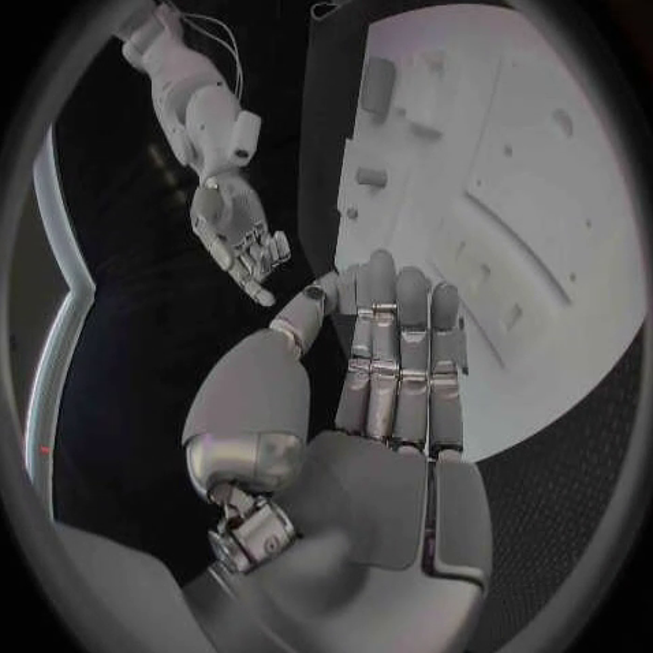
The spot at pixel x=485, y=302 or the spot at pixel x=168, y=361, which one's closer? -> the spot at pixel x=485, y=302
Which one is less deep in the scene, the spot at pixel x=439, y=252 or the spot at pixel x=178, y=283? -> the spot at pixel x=439, y=252
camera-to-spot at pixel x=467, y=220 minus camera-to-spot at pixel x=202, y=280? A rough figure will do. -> -92 cm
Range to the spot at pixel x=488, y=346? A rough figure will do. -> 12 cm
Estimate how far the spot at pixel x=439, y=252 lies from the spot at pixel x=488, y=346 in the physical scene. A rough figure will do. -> 8 cm
